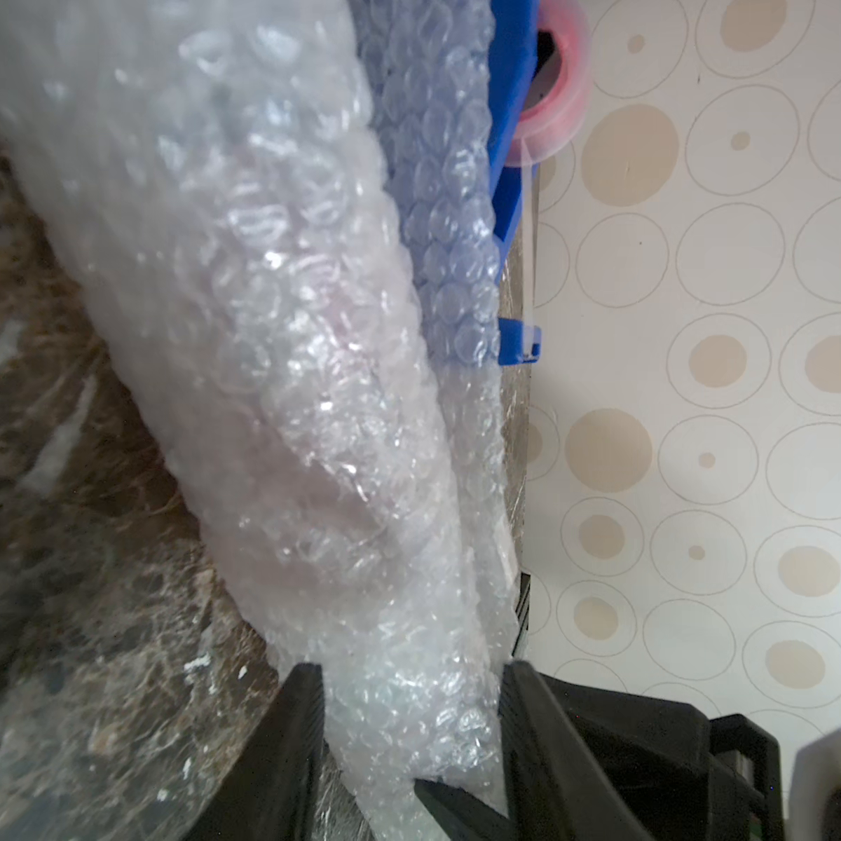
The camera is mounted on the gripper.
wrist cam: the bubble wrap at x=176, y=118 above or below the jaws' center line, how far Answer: 9.4 centimeters up
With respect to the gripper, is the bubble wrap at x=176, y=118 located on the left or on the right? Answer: left
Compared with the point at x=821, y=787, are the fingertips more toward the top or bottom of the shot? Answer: top
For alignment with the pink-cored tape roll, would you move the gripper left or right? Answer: right
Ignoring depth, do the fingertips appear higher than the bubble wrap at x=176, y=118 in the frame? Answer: no
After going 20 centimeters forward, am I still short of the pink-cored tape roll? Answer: no
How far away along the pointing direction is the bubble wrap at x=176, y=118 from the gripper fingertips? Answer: approx. 1.5 centimeters
